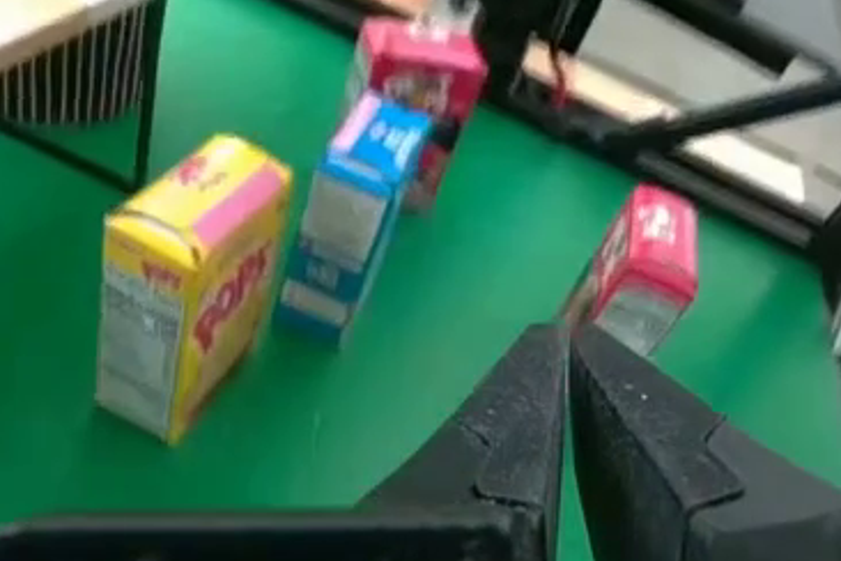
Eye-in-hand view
Am I to the right of the red box at (633,297), meaning I should slide left?
(A) No (B) Yes
Answer: A
How far forward along the gripper's pointing direction does the red box at (633,297) sit relative to the gripper's fingertips?
(A) 14.6cm (B) 8.2cm (C) 45.7cm (D) 25.8cm
Answer: D
